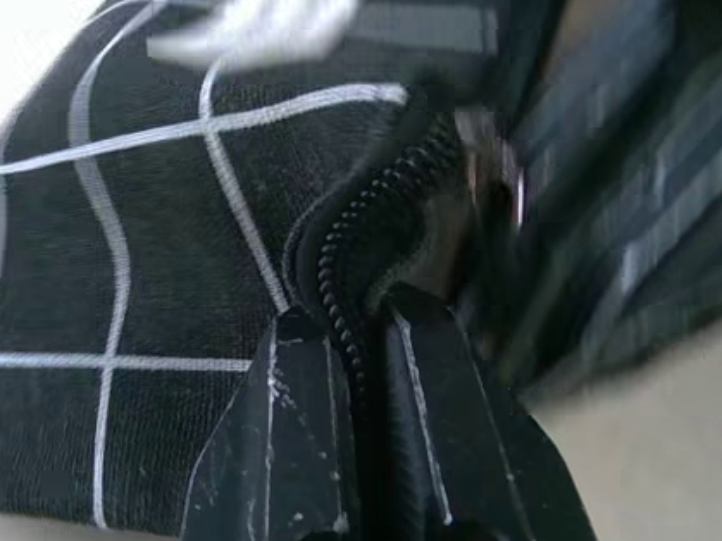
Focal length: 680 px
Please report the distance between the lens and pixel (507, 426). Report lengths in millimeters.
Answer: Roughly 66mm from the viewpoint.
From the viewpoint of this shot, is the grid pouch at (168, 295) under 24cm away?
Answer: Yes.
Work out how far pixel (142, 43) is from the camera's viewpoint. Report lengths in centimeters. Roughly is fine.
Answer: Maybe 13cm.
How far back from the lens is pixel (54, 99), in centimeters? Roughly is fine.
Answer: Maybe 14cm.
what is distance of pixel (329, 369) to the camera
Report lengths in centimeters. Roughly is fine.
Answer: 7cm from the camera.
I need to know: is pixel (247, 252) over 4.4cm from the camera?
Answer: Yes.
